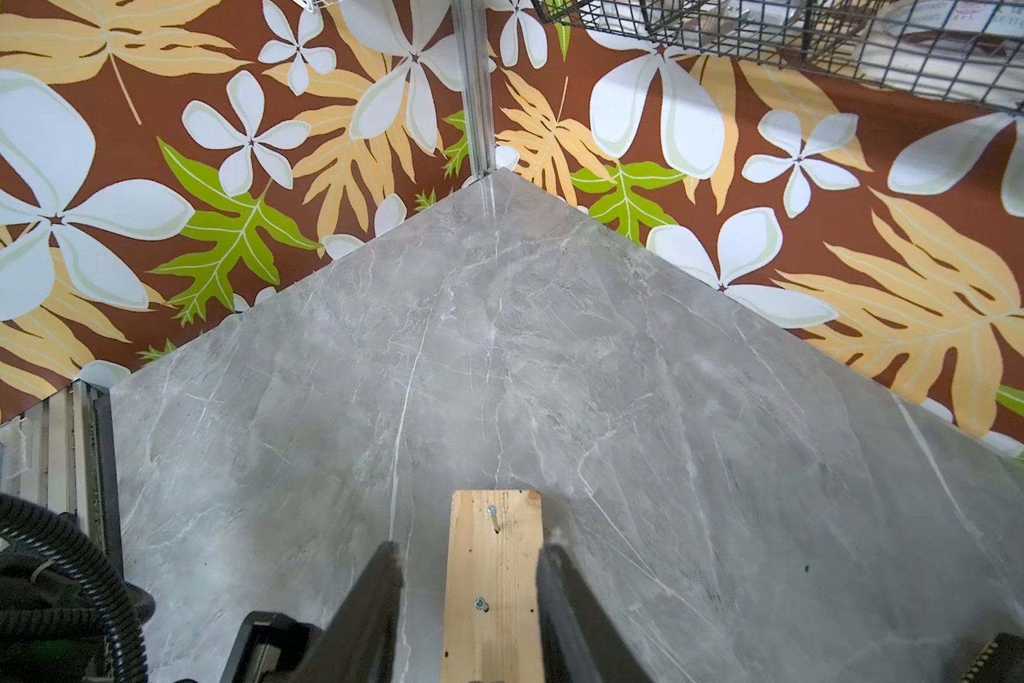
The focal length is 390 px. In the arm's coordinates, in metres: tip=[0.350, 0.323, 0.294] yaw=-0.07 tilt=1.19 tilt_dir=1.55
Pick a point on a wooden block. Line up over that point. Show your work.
Wooden block: at (493, 642)
Where the gripper would land: (512, 660)
Offset right in the image ≈ -0.014 m
Offset up in the image ≈ 0.010 m
Image right, in the arm's axes = (cos(yaw), sin(yaw)) = (cos(-0.07), sin(-0.07)) = (0.998, -0.070)
Image up, in the arm's axes = (-sin(yaw), cos(yaw)) = (0.070, 0.998)
Move = offset right · image right + offset up · image up = -0.014 · (0.998, -0.070) + 0.010 · (0.070, 0.998) = (-0.013, 0.011) m
Goal = tip + move = (0.350, 0.323) + (-0.013, 0.011) = (0.337, 0.334) m
Distance to move = √((-0.013)² + 0.011²) = 0.017 m
Lined up before the move (within 0.02 m)? 0.017 < 0.02, so yes
